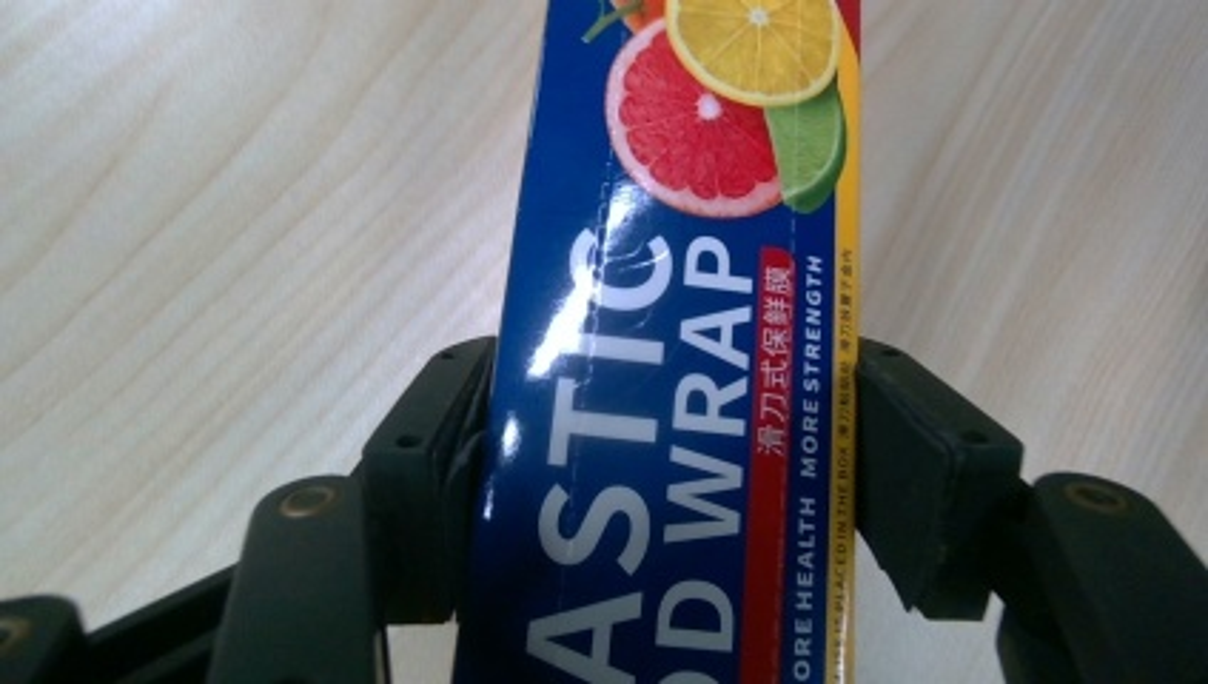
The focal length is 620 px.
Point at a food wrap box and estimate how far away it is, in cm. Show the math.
Position in the image: (665, 548)
Edge pixels: (499, 339), (855, 345)
Apparent size = √((855 - 499)² + (345 - 339)²) = 356 px
Real size ≈ 4.3 cm
Distance = focal length × real size / apparent size = 620 × 4.3 / 356 = 7.5 cm
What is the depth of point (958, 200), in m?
0.16
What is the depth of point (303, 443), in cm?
12.9
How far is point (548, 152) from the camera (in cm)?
7.6
